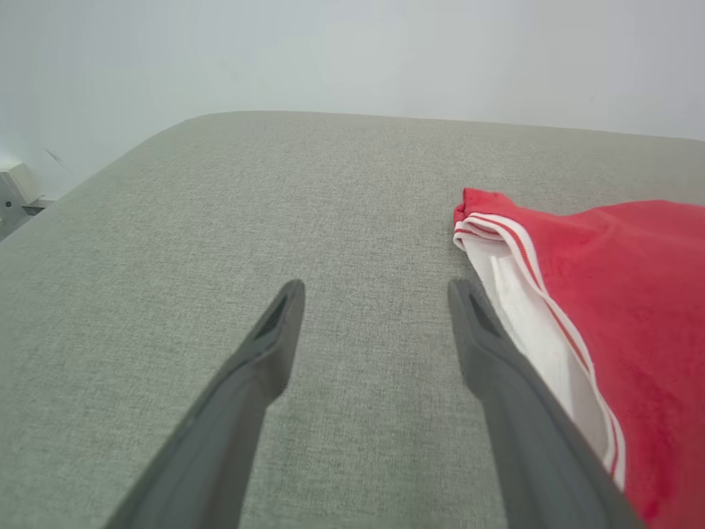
which farther the spot at pixel x=360, y=142 or the spot at pixel x=333, y=379 ... spot at pixel x=360, y=142
which farther the spot at pixel x=219, y=267 or the spot at pixel x=562, y=41 ... spot at pixel x=562, y=41
which farther the spot at pixel x=689, y=162 or the spot at pixel x=561, y=52 ... spot at pixel x=561, y=52
Distance (the spot at pixel x=219, y=267, the spot at pixel x=561, y=52) (inches) ... 23
measured depth of the spot at pixel x=4, y=65 (inches) ... 27
